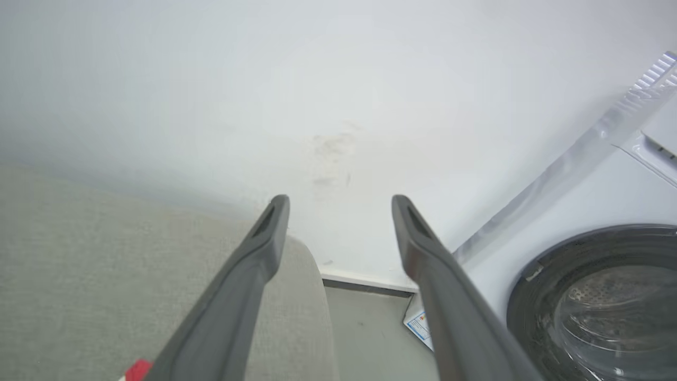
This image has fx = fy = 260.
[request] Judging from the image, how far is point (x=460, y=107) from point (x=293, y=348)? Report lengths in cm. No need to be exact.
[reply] Estimated: 50 centimetres.
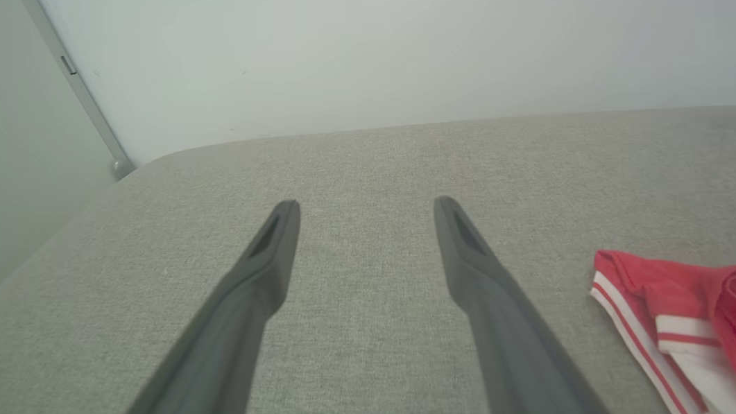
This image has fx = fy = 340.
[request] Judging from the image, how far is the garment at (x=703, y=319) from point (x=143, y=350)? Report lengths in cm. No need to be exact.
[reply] Estimated: 31 centimetres.
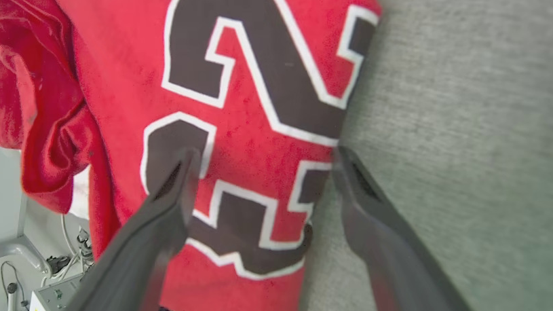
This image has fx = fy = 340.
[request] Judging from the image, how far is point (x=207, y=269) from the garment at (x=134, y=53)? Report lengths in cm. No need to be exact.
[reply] Estimated: 9 centimetres.
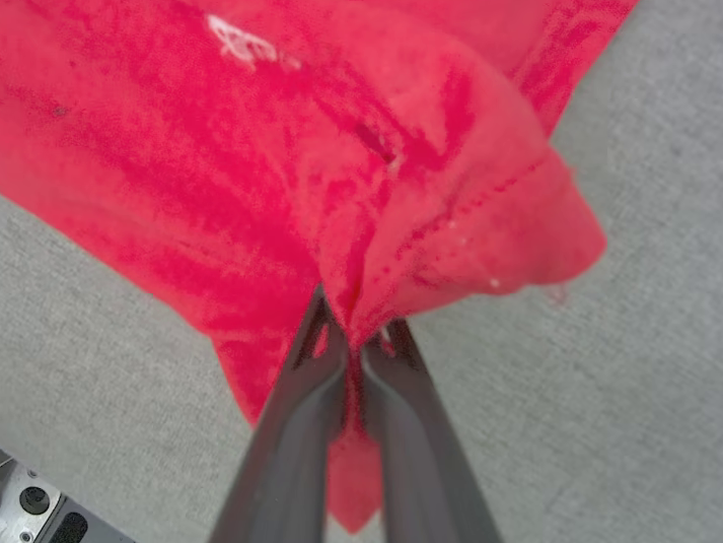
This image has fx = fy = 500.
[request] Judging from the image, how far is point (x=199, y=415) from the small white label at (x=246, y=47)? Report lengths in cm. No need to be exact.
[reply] Estimated: 12 centimetres.
